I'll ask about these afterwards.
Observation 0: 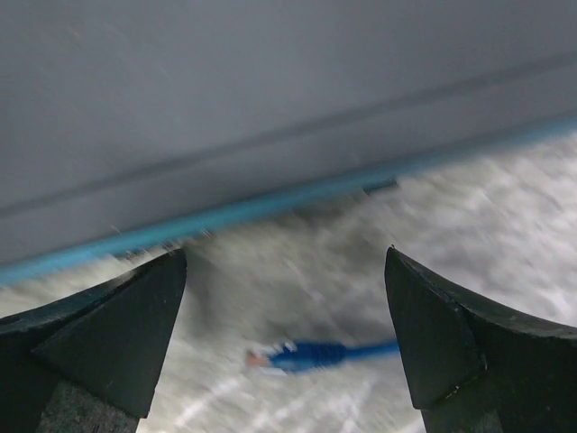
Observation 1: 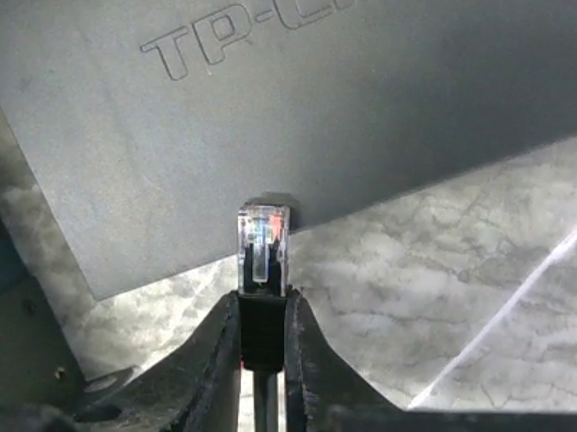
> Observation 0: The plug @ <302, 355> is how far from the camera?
Approx. 16.3 cm
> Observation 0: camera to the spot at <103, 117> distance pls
Approx. 9.6 cm
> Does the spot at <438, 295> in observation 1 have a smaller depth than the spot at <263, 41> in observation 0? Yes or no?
No
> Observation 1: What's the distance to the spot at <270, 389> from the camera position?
Approx. 14.4 cm
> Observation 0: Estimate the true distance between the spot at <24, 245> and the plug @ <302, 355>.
Approx. 11.7 cm
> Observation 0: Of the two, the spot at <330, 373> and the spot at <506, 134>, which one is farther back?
The spot at <330, 373>
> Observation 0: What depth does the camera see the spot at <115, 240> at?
Approx. 10.5 cm
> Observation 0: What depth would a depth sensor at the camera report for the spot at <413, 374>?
Approx. 11.1 cm
